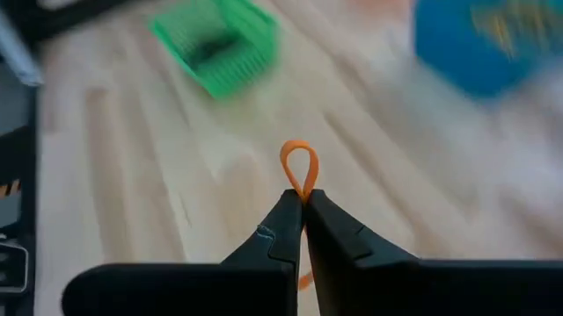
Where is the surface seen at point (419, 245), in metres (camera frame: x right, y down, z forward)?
(0.106, 0.069, 0.219)

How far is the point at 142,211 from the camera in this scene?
28.2 centimetres

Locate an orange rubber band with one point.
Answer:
(299, 167)

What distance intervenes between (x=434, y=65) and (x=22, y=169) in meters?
0.49

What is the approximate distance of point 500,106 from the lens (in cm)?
26.4

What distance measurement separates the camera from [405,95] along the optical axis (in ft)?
0.96

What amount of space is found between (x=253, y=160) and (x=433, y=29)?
8.50 inches

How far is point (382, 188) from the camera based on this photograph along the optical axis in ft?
0.81

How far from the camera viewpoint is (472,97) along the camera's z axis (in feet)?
0.90

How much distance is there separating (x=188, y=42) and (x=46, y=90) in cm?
22.5

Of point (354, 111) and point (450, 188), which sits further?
point (354, 111)

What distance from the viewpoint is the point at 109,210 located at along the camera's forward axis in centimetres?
29.0

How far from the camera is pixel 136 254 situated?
260mm

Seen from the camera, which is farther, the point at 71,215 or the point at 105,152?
the point at 105,152

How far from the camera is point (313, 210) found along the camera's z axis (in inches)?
3.49

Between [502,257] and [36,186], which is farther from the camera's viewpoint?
[36,186]

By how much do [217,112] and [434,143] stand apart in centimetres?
22.5

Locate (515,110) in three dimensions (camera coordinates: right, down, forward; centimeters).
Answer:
(21.5, -4.1, 25.9)
